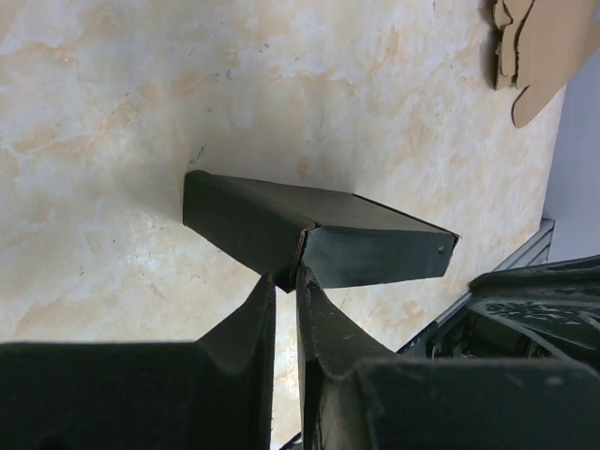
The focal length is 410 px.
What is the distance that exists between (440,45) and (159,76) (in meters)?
0.239

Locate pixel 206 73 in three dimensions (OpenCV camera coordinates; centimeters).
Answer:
(-4.4, -7.0, 18.7)

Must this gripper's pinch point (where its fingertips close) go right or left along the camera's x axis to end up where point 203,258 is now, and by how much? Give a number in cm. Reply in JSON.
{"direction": "left", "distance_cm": 4.6}

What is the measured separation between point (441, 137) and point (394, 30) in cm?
11.5

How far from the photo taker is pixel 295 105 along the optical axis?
0.755 feet

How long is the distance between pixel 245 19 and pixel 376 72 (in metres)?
0.111

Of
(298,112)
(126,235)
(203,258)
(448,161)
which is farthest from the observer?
(448,161)

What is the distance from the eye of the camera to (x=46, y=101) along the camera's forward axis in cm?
14.4

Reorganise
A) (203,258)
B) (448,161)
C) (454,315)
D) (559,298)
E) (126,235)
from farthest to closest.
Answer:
1. (454,315)
2. (448,161)
3. (203,258)
4. (126,235)
5. (559,298)

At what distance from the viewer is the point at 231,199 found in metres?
0.165

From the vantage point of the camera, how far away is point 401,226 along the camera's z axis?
0.670 ft

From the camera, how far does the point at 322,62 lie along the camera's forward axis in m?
0.237

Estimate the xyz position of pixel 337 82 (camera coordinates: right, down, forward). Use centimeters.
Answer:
(2.3, -8.8, 24.9)

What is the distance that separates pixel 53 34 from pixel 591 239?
772 millimetres

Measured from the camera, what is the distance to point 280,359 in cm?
27.7

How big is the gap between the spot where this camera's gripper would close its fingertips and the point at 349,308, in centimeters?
18.5

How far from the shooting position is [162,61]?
0.171 m

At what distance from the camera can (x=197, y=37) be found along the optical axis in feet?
0.587

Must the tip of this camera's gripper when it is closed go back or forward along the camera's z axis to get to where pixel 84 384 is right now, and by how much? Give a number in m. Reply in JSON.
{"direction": "back", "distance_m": 0.118}

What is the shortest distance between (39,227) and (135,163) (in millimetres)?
45

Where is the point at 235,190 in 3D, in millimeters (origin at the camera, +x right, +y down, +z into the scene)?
(-27, -14, 168)

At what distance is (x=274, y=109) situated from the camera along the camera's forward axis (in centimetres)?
22.0

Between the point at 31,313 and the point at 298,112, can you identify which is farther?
the point at 298,112

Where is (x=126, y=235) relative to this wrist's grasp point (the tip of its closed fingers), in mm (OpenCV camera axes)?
(-73, -15, 29)

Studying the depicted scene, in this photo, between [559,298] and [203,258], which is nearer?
[559,298]

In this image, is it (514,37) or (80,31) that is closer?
(80,31)

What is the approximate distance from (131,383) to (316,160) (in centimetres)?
22.9
